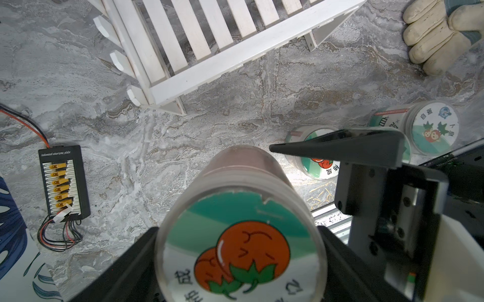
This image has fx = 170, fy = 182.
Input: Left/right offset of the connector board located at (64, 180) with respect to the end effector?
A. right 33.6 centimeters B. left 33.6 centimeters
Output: B
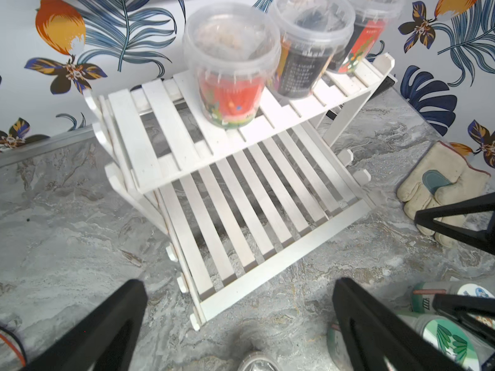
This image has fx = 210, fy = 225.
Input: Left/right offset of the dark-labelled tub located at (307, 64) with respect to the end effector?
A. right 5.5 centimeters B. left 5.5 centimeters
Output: A
